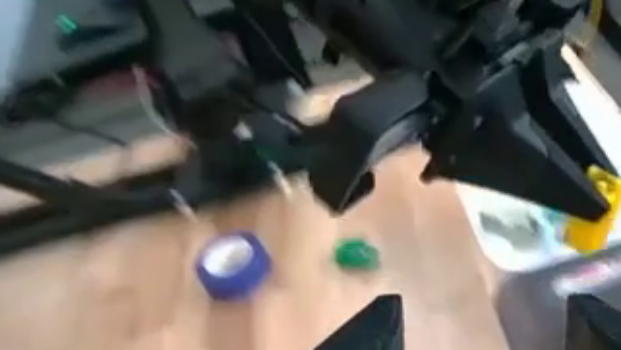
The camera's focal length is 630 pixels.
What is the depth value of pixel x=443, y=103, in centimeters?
24.5

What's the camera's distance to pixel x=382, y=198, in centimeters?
60.3

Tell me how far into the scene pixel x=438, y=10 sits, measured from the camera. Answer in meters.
0.261

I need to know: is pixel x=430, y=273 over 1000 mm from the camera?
Nope

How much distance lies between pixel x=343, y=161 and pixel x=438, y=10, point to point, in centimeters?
8.6

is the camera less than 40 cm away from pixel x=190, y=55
Nope

